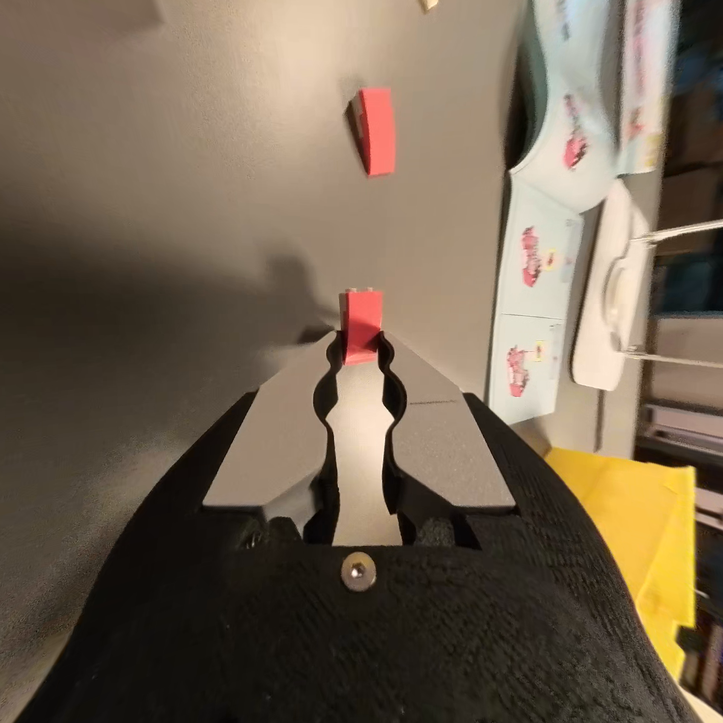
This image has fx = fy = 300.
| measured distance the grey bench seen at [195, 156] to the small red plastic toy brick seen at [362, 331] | 9 centimetres. |
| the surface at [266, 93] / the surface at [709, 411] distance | 443 centimetres. |
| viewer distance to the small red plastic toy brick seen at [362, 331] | 13 centimetres. |
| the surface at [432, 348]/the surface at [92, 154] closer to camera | The surface at [92, 154]. |
